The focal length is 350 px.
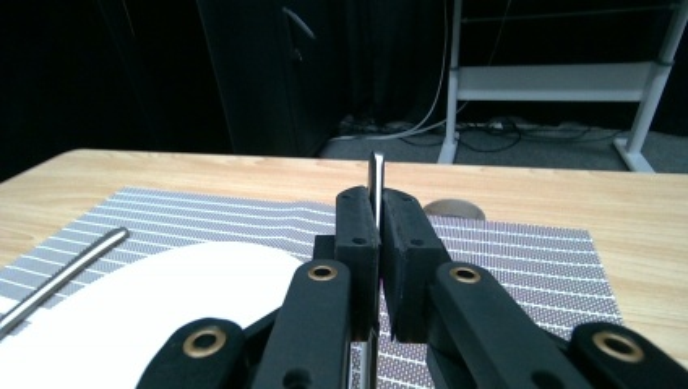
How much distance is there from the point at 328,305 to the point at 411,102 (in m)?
1.965

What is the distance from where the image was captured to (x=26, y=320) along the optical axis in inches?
9.61

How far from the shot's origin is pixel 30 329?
0.212m

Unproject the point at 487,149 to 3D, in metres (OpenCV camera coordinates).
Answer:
(0.678, -0.214, 1.644)

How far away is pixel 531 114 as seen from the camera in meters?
1.793

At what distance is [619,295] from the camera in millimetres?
203

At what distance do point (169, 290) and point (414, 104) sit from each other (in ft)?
6.041

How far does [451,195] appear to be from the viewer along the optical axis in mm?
309

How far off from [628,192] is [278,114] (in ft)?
4.388

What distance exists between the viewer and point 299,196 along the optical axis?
0.335 metres

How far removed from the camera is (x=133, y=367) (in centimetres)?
19.6

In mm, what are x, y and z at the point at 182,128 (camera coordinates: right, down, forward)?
(-656, -274, 1438)

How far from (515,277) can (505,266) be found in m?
0.011

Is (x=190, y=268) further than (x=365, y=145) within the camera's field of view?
No

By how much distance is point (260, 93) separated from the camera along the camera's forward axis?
1.431 m

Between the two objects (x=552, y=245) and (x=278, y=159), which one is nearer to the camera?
(x=552, y=245)

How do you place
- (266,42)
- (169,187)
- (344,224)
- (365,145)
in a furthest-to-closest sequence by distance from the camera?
(365,145) > (266,42) > (169,187) > (344,224)

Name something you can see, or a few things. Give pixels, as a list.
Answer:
- thin metal utensil (375,175)
